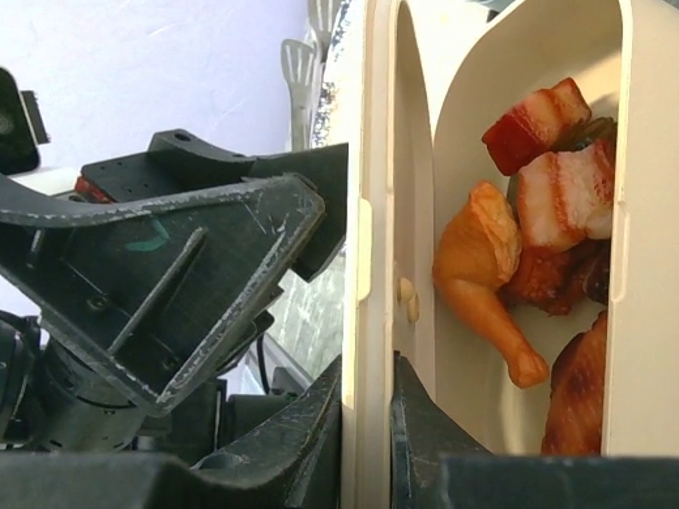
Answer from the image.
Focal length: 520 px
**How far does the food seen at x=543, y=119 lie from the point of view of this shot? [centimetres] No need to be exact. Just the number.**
15

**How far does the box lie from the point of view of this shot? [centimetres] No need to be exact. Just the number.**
12

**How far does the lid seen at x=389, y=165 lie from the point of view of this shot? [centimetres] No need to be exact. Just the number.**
12

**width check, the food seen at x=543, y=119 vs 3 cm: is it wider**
No.

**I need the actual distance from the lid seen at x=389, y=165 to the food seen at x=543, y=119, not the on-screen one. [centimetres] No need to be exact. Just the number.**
6

